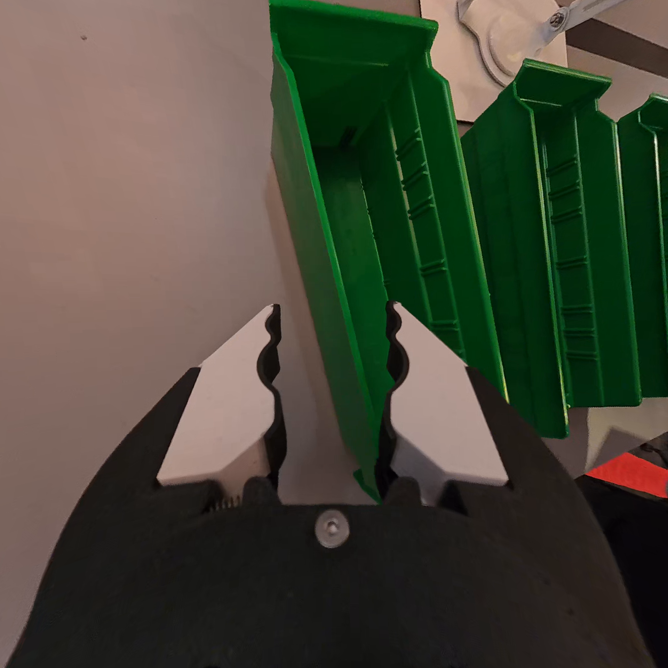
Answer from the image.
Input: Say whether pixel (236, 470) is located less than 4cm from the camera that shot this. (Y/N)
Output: N
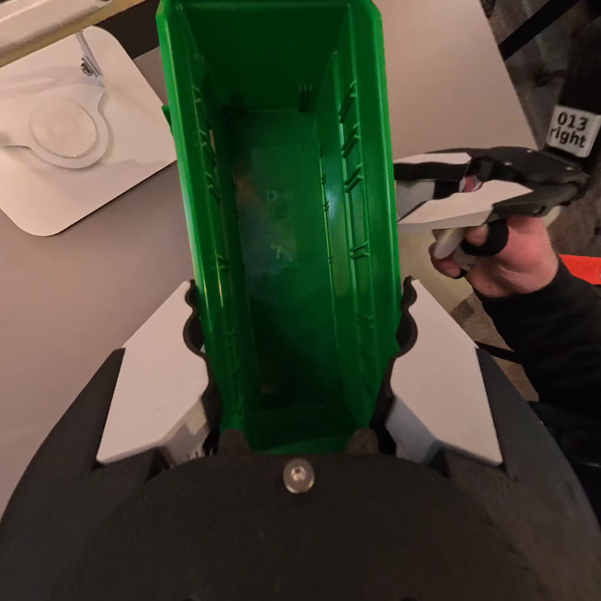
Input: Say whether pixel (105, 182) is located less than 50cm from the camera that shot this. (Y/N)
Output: Y
